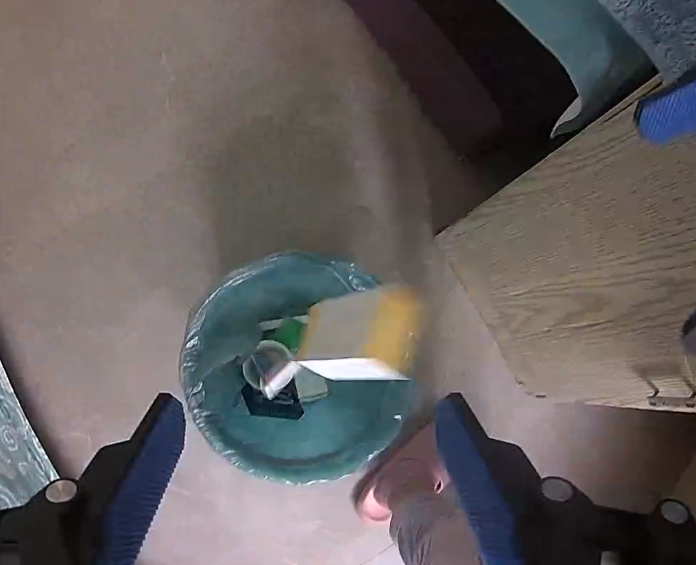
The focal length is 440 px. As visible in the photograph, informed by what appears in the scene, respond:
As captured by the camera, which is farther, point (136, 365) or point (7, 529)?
point (136, 365)

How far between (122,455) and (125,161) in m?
0.784

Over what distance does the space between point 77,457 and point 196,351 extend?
0.410m

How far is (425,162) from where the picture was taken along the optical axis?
0.823 metres

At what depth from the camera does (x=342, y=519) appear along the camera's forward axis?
0.718m

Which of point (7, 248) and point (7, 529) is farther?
point (7, 248)

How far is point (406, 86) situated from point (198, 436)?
782 mm

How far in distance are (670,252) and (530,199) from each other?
19.4 cm

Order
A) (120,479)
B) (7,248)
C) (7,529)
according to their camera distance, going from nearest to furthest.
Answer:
(7,529) < (120,479) < (7,248)

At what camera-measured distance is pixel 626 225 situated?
0.359 meters

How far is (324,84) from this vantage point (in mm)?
811

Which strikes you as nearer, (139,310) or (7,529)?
(7,529)

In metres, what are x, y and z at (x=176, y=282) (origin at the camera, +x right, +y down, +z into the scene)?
(-0.293, -0.001, 0.709)

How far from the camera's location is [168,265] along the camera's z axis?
2.332 ft

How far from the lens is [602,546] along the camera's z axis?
64 mm

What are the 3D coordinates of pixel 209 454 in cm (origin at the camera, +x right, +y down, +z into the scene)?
(-23.5, 29.5, 68.4)

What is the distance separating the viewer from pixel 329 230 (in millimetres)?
771

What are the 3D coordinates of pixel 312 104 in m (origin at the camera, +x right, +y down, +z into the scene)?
(-0.063, -0.345, 0.800)

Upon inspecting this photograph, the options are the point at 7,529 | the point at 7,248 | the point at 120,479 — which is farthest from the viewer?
the point at 7,248

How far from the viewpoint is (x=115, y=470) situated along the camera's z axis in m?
0.075

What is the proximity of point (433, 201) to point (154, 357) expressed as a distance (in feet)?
1.906

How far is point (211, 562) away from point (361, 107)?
0.916 meters

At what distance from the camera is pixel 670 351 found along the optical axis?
0.363m
